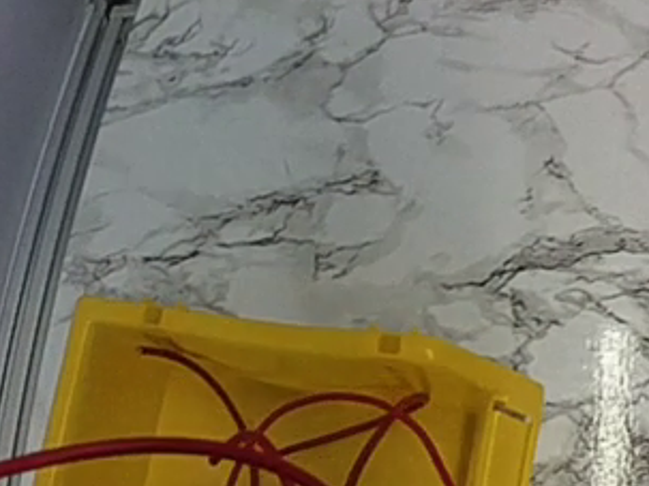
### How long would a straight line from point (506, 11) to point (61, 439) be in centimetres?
About 30.9 centimeters, straight-line.

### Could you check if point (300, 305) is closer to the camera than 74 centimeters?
yes

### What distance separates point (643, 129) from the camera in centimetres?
33.6 centimeters.

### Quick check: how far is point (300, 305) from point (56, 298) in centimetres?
Roughly 13.3 centimeters in a straight line.

